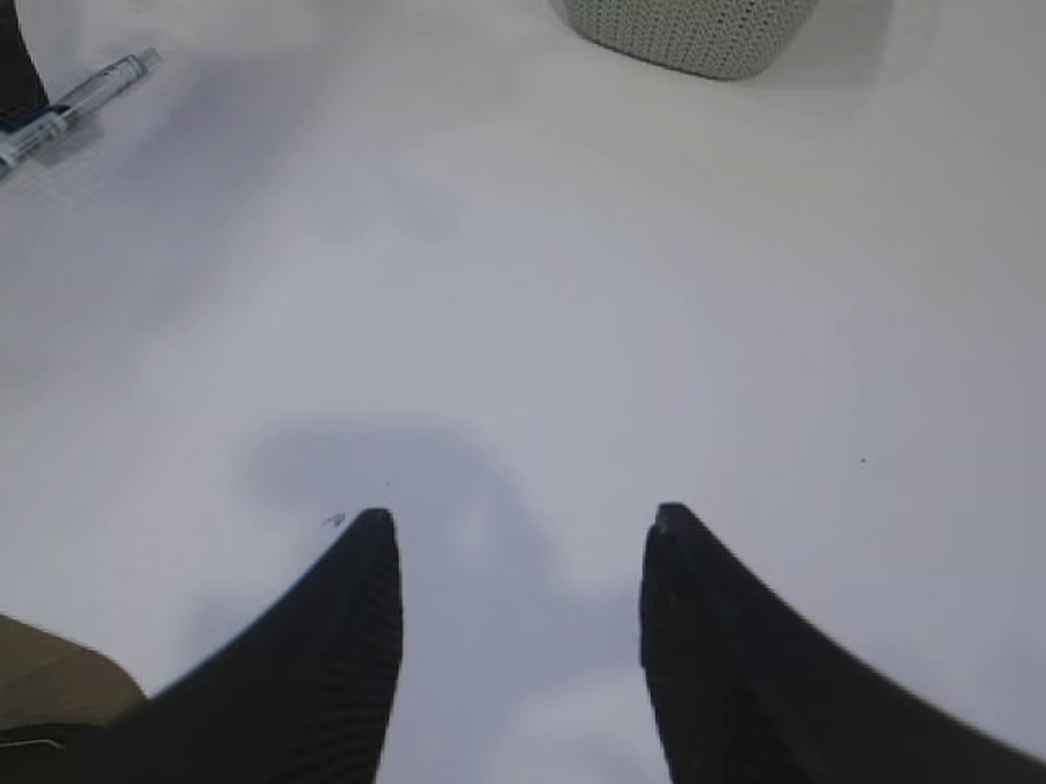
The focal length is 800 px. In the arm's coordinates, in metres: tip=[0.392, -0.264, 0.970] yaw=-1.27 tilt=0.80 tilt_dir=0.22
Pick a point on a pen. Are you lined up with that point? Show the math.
Pen: pixel (80, 98)
Where the gripper would land if it went straight down: (468, 618)
Gap right in the picture: about -0.192 m
Gap up in the picture: about 0.250 m
Picture right, in the arm's axes = (cos(yaw), sin(yaw)) = (cos(-1.27), sin(-1.27)) = (0.296, -0.955)
Picture up, in the arm's axes = (-sin(yaw), cos(yaw)) = (0.955, 0.296)
Move = gap right * picture right + gap up * picture up = -0.192 * (0.296, -0.955) + 0.250 * (0.955, 0.296) = (0.182, 0.257) m
New position = tip + move = (0.392, -0.264) + (0.182, 0.257) = (0.574, -0.007) m
Length of the move = sqrt(0.182^2 + 0.257^2) = 0.315 m
Lined up (within 0.02 m)? 0.315 >= 0.02, so no
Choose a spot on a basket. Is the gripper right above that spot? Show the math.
Basket: pixel (687, 30)
Where the gripper would land if it went straight down: (468, 618)
Gap right in the picture: about 0.111 m
Gap up in the picture: about 0.291 m
Picture right, in the arm's axes = (cos(yaw), sin(yaw)) = (cos(-1.27), sin(-1.27)) = (0.296, -0.955)
Picture up, in the arm's axes = (-sin(yaw), cos(yaw)) = (0.955, 0.296)
Move = gap right * picture right + gap up * picture up = 0.111 * (0.296, -0.955) + 0.291 * (0.955, 0.296) = (0.311, -0.020) m
New position = tip + move = (0.392, -0.264) + (0.311, -0.020) = (0.703, -0.284) m
Length of the move = sqrt(0.311^2 + (-0.020)^2) = 0.312 m
Lined up (within 0.02 m)? 0.312 >= 0.02, so no
